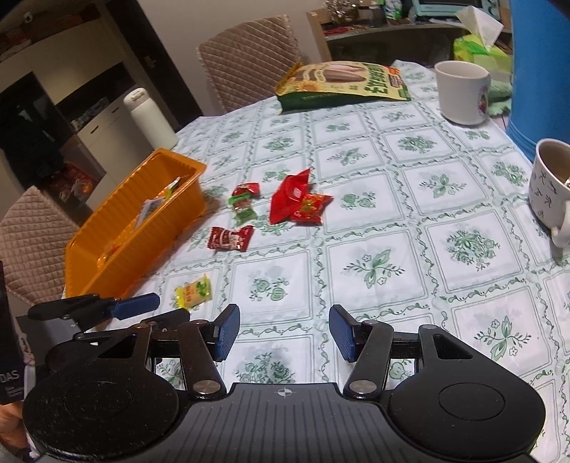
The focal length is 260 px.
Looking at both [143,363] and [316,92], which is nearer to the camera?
[143,363]

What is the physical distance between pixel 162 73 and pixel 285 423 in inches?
135.53

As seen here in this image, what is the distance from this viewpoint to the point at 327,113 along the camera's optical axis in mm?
427

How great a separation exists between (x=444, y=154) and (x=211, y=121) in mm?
558

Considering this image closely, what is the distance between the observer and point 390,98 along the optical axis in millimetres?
398

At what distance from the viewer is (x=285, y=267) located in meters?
0.264

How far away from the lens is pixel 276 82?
101.7 cm

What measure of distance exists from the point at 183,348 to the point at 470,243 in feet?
0.800

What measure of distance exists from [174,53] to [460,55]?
133.9 cm

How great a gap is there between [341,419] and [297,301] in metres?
0.191

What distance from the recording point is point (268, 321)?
234 mm

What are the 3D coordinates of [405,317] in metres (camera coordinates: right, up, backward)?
(0.096, -0.057, -0.192)

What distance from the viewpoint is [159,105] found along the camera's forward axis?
262.8 cm

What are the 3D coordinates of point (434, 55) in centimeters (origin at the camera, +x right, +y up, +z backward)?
(70.4, 89.7, -85.7)

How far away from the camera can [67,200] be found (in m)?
1.780

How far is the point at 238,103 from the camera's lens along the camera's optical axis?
1.099 meters

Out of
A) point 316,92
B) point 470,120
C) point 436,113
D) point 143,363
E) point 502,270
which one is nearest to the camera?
point 143,363

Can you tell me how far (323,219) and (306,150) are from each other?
147 millimetres

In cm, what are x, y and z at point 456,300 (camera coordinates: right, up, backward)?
(14.1, -4.4, -18.1)

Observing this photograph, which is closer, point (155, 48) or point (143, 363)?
point (143, 363)

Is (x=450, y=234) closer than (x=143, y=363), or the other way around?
(x=143, y=363)

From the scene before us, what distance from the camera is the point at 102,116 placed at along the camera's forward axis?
6.152ft

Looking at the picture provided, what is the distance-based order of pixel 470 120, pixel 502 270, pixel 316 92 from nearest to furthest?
1. pixel 502 270
2. pixel 470 120
3. pixel 316 92
